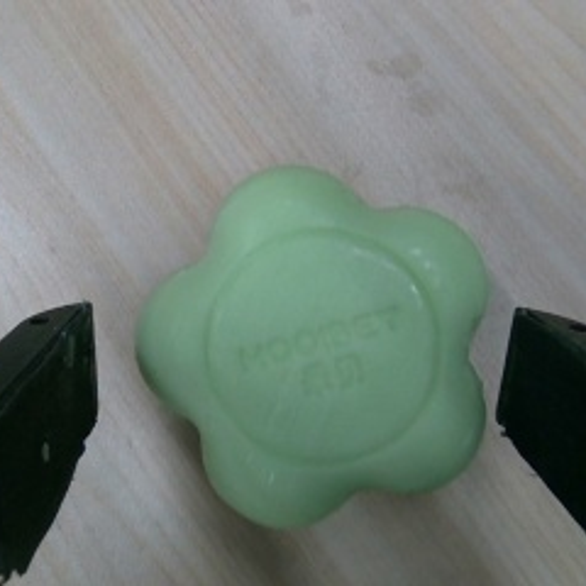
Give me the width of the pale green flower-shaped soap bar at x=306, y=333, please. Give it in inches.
2.2 inches.

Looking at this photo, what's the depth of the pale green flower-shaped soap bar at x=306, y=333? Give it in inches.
3.5 inches.

